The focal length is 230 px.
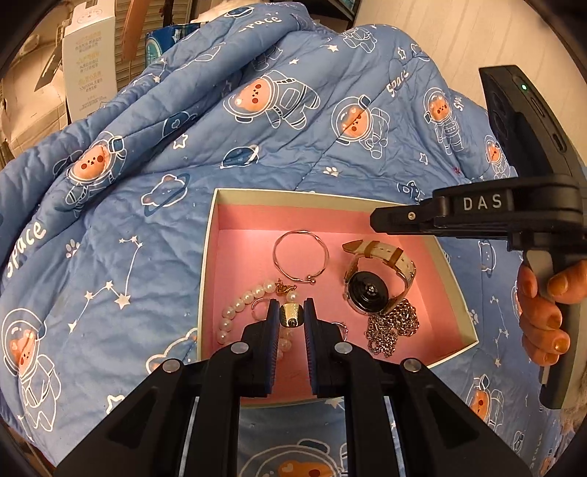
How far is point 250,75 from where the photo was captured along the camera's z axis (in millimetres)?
262

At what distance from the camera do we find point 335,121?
10.59 inches

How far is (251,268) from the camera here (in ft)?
0.602

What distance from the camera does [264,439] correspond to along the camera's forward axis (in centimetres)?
10.4

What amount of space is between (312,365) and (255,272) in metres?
0.115

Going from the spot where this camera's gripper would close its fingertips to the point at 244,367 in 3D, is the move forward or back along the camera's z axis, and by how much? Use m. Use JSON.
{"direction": "back", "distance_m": 0.057}

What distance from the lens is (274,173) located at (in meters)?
0.262

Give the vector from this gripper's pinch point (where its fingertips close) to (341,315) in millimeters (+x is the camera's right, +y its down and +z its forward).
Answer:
(39, 21, 44)

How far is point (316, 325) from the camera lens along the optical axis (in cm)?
9.5

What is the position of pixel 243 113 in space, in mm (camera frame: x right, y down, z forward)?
(-57, -155, 223)

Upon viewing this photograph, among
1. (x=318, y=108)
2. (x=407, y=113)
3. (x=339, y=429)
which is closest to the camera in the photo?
(x=339, y=429)

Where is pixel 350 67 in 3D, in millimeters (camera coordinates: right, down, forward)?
(77, -241, 223)

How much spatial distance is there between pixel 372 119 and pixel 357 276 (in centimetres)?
23.6

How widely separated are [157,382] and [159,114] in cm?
24.7

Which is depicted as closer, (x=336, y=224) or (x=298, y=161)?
(x=336, y=224)

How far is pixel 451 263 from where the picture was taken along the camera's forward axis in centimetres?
23.5

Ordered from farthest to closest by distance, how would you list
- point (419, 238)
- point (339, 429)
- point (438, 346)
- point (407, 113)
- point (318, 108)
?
point (407, 113) > point (318, 108) > point (419, 238) > point (438, 346) > point (339, 429)

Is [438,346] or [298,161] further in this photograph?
[298,161]

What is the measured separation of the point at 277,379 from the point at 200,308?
0.075 metres

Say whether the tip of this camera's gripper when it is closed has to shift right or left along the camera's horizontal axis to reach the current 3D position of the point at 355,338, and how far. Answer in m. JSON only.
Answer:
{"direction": "right", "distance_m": 0.050}

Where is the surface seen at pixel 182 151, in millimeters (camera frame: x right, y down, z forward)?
(-130, -113, 225)

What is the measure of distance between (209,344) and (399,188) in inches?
12.61

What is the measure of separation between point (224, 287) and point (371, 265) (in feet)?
0.448

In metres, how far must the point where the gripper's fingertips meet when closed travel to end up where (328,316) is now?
0.054

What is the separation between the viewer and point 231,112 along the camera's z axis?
220 mm

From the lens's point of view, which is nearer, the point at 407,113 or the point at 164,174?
the point at 164,174

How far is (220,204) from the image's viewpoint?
176 millimetres
